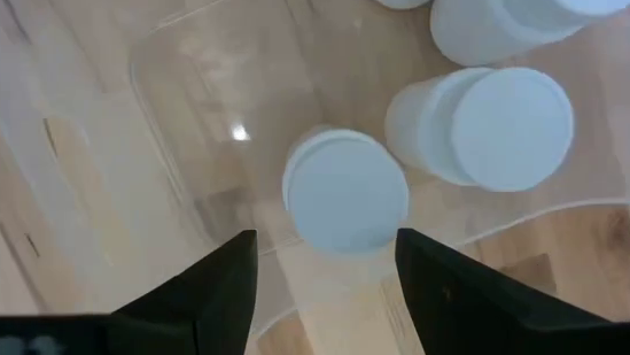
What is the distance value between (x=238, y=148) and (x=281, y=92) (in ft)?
0.112

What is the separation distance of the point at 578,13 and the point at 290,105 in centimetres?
11.2

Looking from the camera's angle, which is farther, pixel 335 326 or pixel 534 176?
pixel 335 326

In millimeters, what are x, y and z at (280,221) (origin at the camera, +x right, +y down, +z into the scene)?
(-17, 22, 186)

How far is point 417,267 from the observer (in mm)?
91

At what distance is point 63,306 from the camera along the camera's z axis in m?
0.189

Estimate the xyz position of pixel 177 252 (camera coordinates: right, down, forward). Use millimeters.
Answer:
(-71, 38, 186)

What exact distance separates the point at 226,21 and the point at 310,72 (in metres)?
0.045

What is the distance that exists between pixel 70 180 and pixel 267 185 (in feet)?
0.325

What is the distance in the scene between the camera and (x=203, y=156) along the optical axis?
0.589 ft

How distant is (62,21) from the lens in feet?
0.550

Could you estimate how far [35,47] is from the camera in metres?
0.169

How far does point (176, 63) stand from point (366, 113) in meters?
0.093

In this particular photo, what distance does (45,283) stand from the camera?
18.6cm

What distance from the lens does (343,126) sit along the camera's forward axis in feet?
0.590

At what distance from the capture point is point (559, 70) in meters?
0.180

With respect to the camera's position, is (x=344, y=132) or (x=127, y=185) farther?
(x=127, y=185)

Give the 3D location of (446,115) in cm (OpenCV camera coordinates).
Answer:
(3.8, -1.8, 10.9)

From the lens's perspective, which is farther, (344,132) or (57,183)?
(57,183)

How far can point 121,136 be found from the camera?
17.7cm

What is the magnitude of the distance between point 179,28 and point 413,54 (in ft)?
0.361
